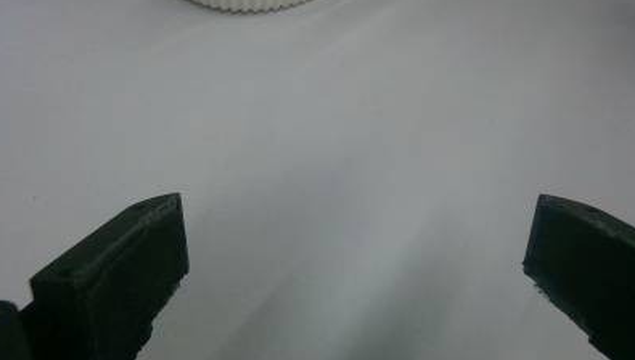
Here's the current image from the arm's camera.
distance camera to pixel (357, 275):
13.2 centimetres.
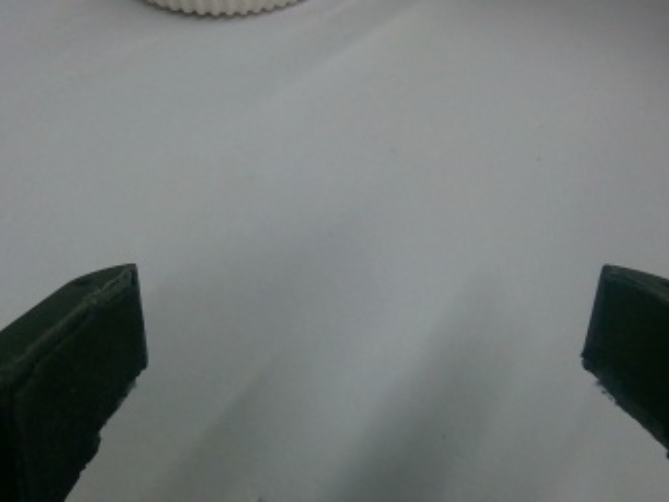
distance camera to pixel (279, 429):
11.9 centimetres.
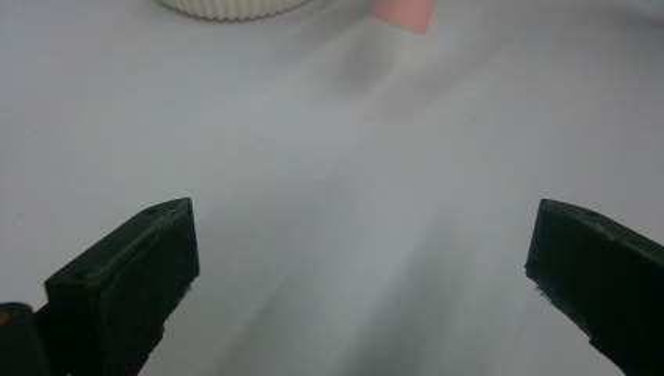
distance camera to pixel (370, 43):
23.1 centimetres.
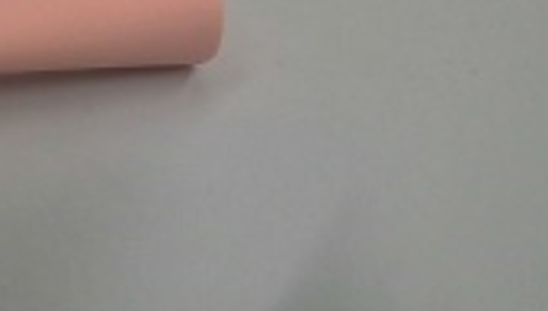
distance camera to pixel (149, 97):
18.4 centimetres.
